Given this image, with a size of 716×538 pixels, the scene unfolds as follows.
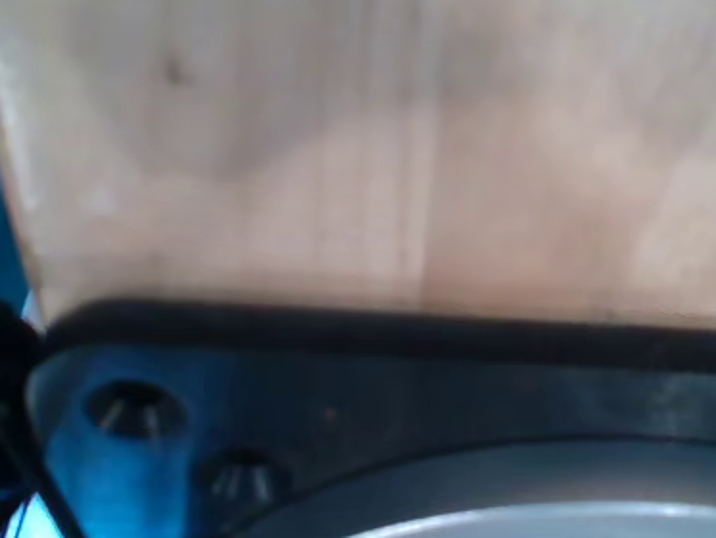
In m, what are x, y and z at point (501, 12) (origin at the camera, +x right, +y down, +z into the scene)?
(0.013, -0.023, 0.105)

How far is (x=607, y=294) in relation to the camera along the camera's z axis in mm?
131

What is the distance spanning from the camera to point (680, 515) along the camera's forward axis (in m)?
0.130

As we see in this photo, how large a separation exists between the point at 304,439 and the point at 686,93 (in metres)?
0.063

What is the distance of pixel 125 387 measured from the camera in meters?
0.139

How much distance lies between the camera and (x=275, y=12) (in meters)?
0.105

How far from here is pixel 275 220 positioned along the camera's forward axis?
0.125 m

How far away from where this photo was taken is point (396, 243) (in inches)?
4.98

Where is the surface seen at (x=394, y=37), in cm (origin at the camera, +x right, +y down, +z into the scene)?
(0.3, -2.1, 10.7)

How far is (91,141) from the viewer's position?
11.7cm

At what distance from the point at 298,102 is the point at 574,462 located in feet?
0.167

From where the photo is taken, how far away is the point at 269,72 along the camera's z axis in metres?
0.110

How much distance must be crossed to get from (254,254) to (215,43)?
2.8cm

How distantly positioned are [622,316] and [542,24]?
0.138 feet

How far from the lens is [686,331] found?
13.6 cm

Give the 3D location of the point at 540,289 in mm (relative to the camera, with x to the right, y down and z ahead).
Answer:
(21, 2, 131)

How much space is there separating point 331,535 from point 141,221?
4.3 cm

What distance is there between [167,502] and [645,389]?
6.4cm
